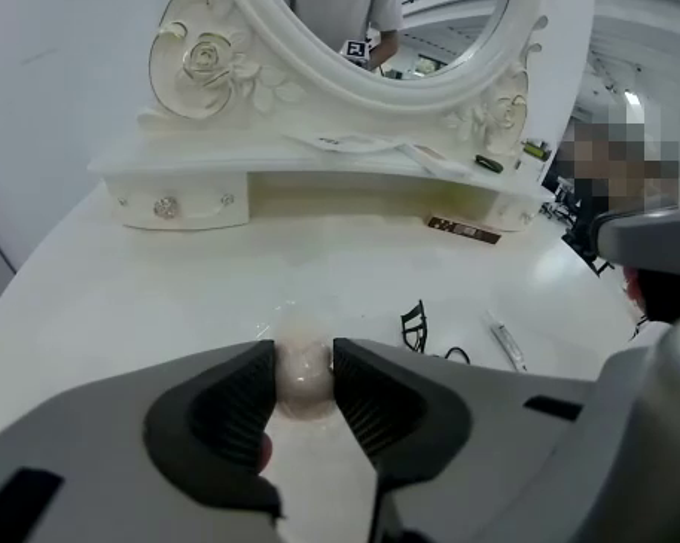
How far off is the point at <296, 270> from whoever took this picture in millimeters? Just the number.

225

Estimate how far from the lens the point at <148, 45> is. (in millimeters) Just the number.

126

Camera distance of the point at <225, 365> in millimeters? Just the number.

69

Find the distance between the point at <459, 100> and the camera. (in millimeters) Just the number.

288

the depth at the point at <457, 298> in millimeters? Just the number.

244

